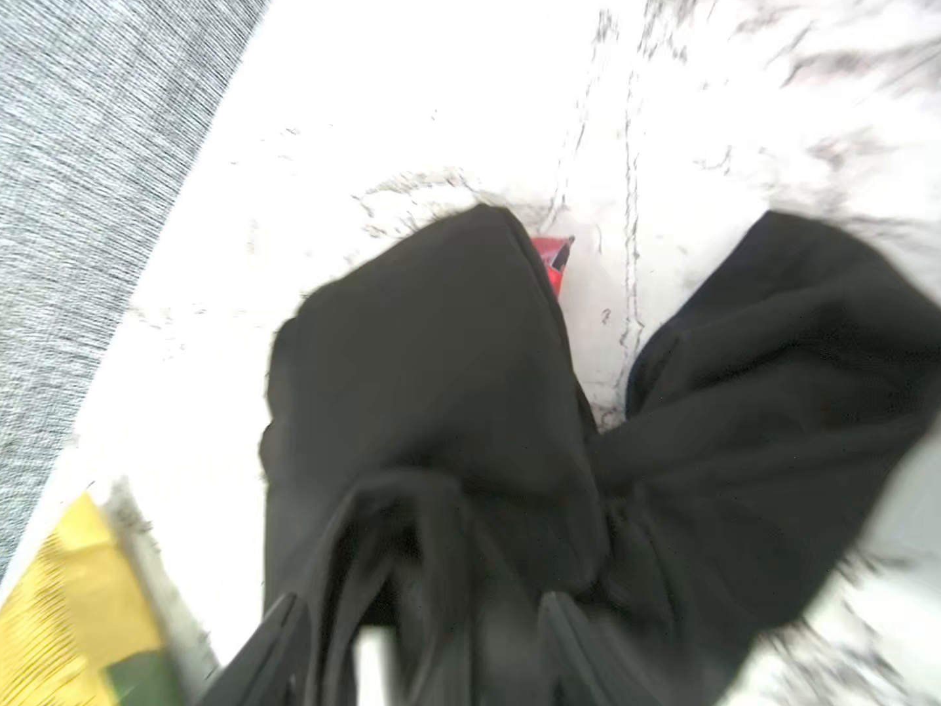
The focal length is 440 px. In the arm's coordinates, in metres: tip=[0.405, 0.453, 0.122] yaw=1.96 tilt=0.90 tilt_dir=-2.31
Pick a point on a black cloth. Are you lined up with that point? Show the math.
Black cloth: pixel (777, 420)
Going straight down, the gripper lands at: (471, 602)
Gap right in the image: about 0.085 m
Gap up in the image: about 0.046 m
Image right, in the arm's axes = (cos(yaw), sin(yaw)) = (cos(1.96), sin(1.96)) = (-0.379, 0.925)
Image up, in the arm's axes = (-sin(yaw), cos(yaw)) = (-0.925, -0.379)
Move = gap right * image right + gap up * image up = 0.085 * (-0.379, 0.925) + 0.046 * (-0.925, -0.379) = (-0.075, 0.061) m
New position = tip + move = (0.405, 0.453) + (-0.075, 0.061) = (0.330, 0.514) m
Distance to move = sqrt((-0.075)^2 + 0.061^2) = 0.097 m
Lined up (within 0.02 m)? 0.097 >= 0.02, so no
